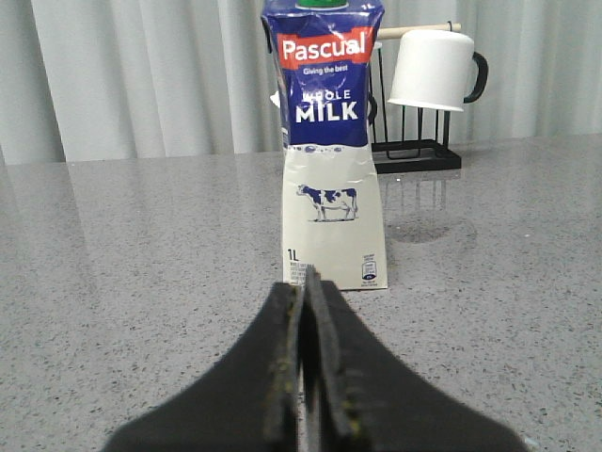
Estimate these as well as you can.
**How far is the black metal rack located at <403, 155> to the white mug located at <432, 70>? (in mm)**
163

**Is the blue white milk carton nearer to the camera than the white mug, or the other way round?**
blue white milk carton

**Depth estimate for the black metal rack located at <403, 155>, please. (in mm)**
683

